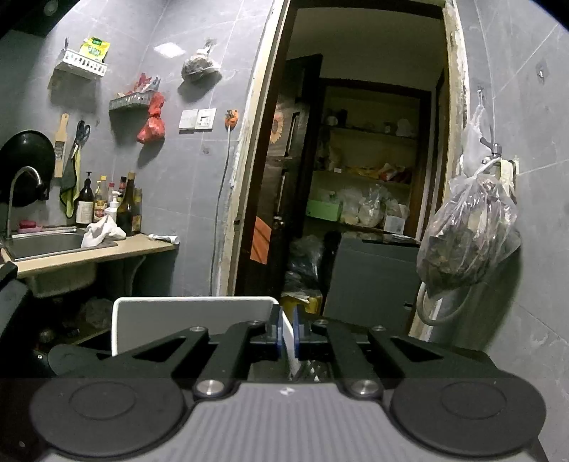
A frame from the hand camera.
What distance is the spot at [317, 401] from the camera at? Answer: ~4.9 cm
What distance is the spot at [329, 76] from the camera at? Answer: ~181.7 cm
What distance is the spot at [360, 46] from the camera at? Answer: ~136.8 cm
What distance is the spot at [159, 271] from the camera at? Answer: ~100.6 cm
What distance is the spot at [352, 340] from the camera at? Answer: ~8.3 cm
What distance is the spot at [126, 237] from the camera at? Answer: ~90.6 cm
